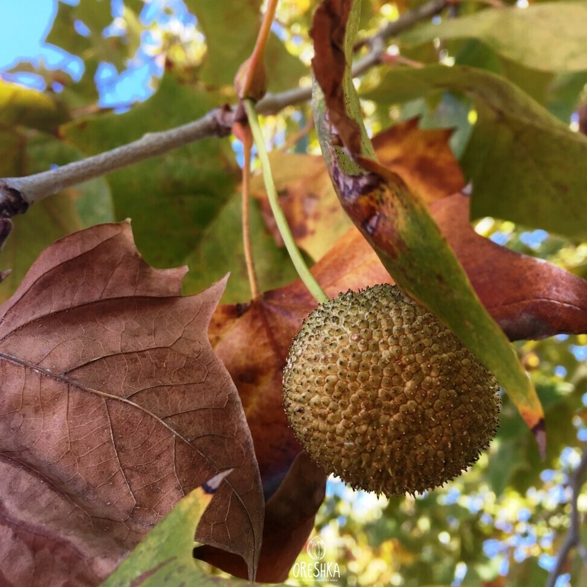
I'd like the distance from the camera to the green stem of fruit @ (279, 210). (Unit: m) About 0.140 m
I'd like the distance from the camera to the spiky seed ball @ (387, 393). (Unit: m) About 0.122 m
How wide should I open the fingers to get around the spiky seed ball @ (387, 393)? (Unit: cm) About 2.9 cm
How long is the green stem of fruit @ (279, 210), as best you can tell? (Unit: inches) About 1.3 in
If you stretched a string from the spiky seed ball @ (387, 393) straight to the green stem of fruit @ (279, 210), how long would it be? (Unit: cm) About 3.5 cm
